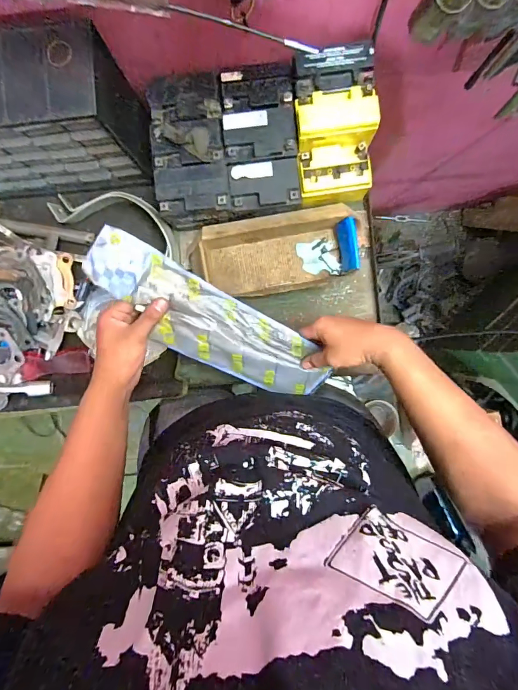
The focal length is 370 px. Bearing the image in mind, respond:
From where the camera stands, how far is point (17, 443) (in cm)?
147.6

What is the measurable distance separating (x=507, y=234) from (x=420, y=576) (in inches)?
54.84

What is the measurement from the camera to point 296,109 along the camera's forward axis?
54.0 cm

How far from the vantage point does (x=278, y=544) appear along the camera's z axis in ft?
0.886

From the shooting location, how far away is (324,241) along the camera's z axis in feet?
2.135

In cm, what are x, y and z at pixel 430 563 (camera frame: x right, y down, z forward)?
(11.3, 14.3, 24.1)

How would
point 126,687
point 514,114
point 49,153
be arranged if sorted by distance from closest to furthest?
point 126,687
point 49,153
point 514,114

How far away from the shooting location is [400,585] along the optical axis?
0.221 meters

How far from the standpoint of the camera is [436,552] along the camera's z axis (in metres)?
0.250

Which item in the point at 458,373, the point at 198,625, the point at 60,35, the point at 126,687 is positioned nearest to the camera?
the point at 126,687

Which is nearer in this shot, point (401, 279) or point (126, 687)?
point (126, 687)

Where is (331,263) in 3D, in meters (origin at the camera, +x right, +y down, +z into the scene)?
(0.128, -0.144, 0.645)

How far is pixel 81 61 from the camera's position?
453 millimetres

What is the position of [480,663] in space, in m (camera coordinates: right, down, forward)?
(0.115, 0.164, 0.189)

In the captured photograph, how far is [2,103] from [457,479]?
2.302ft

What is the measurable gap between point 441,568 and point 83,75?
0.614m

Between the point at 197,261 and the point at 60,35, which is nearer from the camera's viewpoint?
the point at 60,35

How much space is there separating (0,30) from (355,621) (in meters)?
0.708

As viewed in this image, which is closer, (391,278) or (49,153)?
(49,153)

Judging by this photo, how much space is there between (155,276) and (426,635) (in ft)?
1.431

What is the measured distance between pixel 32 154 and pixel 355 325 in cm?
53.5

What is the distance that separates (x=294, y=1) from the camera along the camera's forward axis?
498 mm

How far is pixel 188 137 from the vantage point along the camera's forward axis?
0.539m
